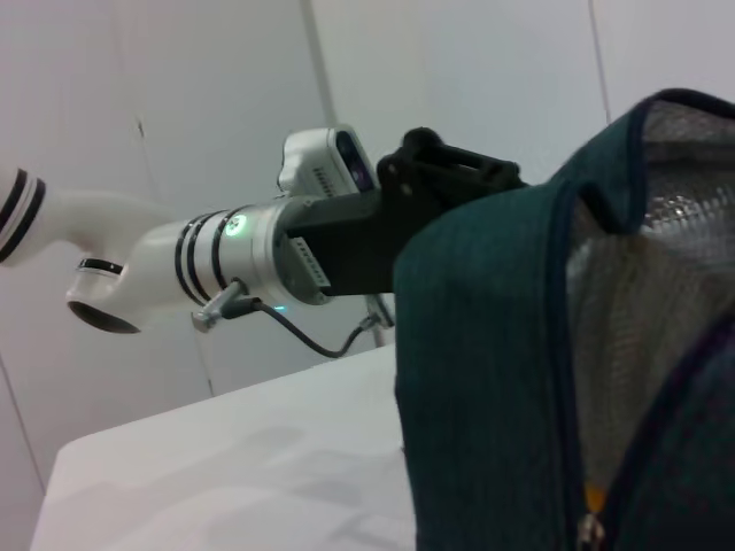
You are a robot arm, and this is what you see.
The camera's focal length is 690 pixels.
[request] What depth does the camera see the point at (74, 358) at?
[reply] 128.3 centimeters.
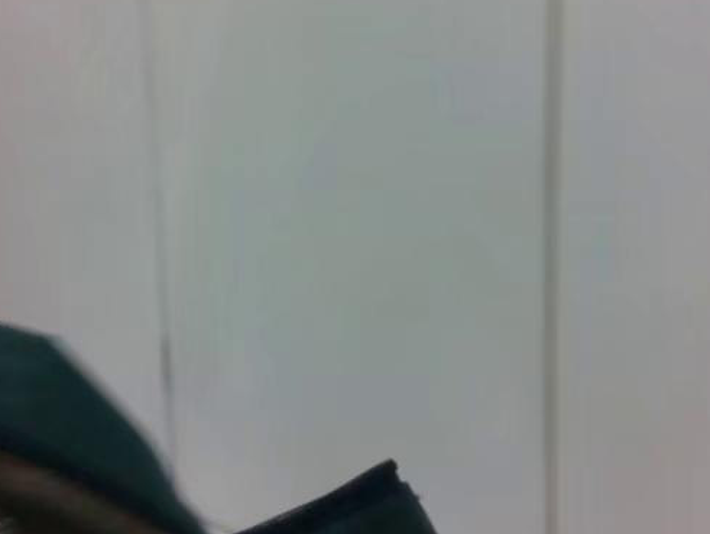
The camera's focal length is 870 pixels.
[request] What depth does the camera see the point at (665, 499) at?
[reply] 42.7 centimeters.
